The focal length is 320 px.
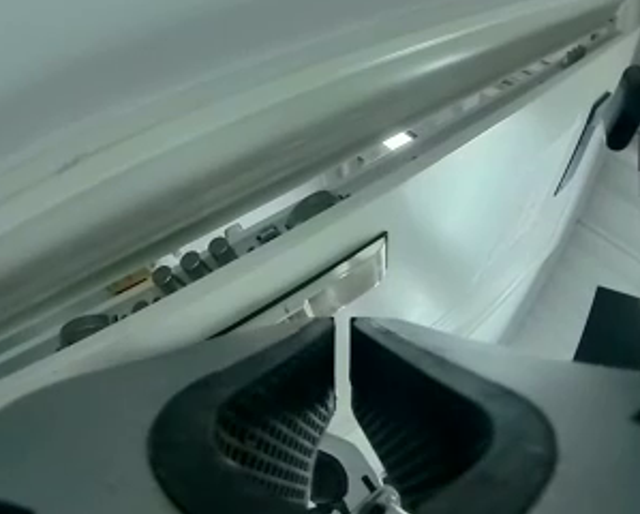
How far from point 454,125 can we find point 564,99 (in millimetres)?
252

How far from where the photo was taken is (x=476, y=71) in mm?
283

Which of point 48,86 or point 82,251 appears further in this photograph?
point 82,251

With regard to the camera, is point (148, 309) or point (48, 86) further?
point (148, 309)

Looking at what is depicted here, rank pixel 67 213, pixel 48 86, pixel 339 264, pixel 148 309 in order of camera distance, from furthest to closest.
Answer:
pixel 339 264 → pixel 148 309 → pixel 67 213 → pixel 48 86

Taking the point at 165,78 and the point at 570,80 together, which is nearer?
the point at 165,78

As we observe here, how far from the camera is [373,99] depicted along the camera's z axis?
0.800 feet

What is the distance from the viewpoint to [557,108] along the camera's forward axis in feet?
1.197

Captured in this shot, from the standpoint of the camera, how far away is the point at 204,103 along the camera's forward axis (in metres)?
0.184

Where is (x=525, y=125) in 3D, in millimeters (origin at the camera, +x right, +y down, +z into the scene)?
(263, -154, 337)

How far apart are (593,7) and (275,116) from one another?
0.613 m

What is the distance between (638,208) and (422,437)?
1760mm

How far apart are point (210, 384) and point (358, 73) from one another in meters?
0.228

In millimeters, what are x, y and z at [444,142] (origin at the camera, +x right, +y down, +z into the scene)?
(120, -106, 281)

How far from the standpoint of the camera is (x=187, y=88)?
0.588ft

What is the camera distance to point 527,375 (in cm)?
7.0

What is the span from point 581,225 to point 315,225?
1721mm

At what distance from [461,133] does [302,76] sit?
177mm

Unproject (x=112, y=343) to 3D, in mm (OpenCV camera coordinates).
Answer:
(-153, 72, 231)

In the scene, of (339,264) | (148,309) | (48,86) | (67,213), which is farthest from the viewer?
(339,264)

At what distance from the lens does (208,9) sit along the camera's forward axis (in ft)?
0.505

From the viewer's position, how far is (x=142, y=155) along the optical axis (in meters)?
0.185

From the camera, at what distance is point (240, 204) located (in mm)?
247
